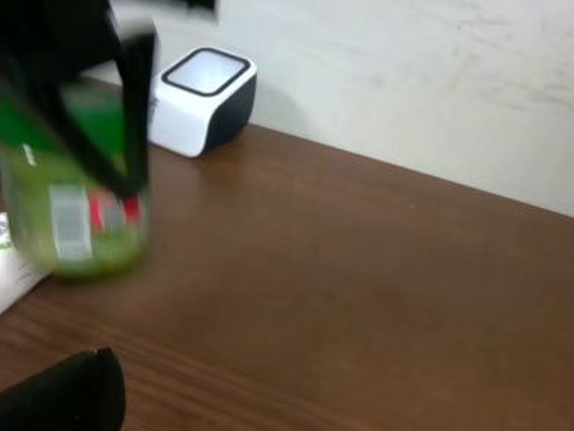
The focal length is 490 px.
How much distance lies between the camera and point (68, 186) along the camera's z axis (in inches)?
9.96

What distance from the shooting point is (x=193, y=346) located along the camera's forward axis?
0.32 m

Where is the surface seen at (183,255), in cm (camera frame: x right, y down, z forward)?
(-8.0, 3.1, 39.8)

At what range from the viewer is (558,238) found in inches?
20.54

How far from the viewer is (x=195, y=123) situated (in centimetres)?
52.2

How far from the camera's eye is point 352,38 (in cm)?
56.2

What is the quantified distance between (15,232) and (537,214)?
0.54m

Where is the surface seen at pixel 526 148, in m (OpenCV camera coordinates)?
(0.291, -0.081, 0.554)

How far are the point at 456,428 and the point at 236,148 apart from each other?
39.3cm

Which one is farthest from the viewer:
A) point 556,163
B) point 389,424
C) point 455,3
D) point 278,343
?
point 556,163

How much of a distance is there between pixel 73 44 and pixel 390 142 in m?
0.45

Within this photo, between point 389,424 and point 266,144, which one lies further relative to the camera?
point 266,144

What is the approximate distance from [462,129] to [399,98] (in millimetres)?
86

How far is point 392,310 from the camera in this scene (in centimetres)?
37.8

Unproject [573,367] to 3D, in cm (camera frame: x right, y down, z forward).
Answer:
(22.0, 11.7, 35.0)

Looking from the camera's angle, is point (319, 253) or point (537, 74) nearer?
point (319, 253)

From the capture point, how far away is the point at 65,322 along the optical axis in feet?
1.06

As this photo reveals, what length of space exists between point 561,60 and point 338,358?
0.41 meters

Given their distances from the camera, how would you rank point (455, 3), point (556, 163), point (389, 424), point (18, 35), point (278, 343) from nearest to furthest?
1. point (18, 35)
2. point (389, 424)
3. point (278, 343)
4. point (455, 3)
5. point (556, 163)

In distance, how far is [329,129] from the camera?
24.58 inches

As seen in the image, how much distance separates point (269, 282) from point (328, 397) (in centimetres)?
11.2

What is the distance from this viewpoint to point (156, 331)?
32.7 centimetres

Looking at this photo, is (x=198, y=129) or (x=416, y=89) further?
(x=416, y=89)
